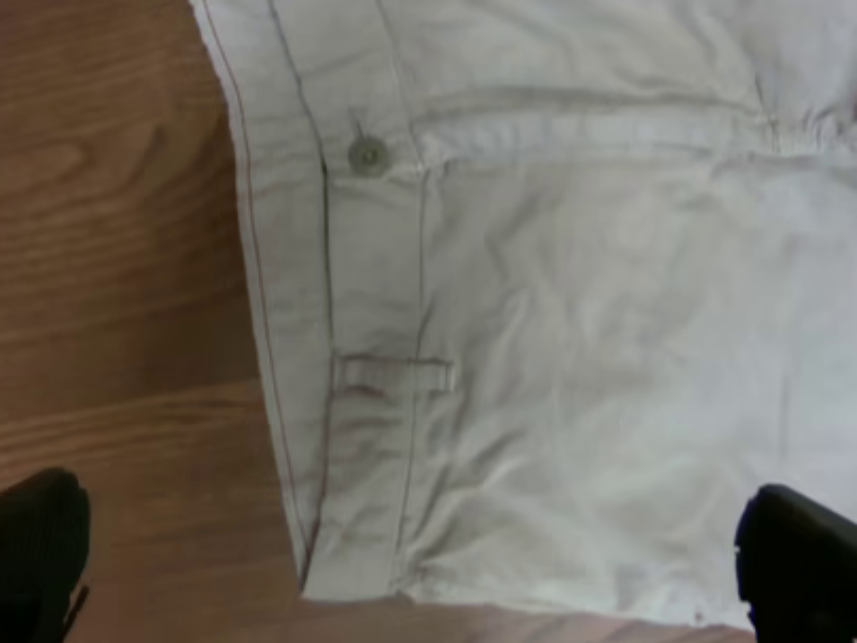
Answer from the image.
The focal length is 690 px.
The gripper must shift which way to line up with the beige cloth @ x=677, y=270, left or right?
Right
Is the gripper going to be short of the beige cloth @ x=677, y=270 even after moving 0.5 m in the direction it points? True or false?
False
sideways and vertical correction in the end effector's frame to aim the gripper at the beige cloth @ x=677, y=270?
Right: 0.120 m and down: 0.070 m
